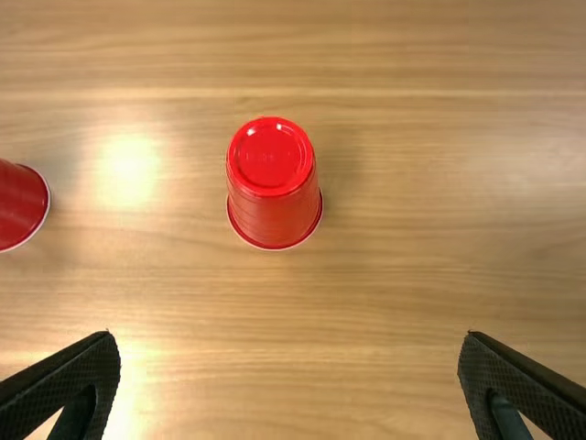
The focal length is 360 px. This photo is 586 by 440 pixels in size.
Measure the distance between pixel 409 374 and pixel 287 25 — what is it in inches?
15.80

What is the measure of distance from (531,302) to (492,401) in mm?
322

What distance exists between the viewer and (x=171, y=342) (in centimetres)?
32.8

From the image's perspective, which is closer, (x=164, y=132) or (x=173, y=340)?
(x=173, y=340)

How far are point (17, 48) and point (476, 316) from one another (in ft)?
1.898

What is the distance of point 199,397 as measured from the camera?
317 millimetres

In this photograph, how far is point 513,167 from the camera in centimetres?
37.5

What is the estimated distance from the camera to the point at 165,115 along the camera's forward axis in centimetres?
38.8

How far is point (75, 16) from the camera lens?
1.382 feet

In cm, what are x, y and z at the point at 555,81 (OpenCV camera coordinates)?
(30.7, -16.1, 40.2)

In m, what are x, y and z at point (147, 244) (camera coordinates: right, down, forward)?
(-0.138, 0.022, 0.352)

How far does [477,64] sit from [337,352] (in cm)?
35.8

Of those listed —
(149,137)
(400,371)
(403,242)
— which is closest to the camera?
(400,371)

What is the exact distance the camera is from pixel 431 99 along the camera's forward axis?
1.297 feet

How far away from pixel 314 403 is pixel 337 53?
371 mm

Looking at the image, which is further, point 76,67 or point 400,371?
point 76,67

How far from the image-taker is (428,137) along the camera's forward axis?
0.383 meters

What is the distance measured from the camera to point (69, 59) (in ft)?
1.331

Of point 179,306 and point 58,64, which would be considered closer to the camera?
point 179,306

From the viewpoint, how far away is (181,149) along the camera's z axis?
37.8 centimetres

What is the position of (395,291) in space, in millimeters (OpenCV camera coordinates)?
(104, 67, 342)

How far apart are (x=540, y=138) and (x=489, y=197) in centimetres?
9.5

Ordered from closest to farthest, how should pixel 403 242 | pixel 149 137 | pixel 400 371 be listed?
pixel 400 371 < pixel 403 242 < pixel 149 137
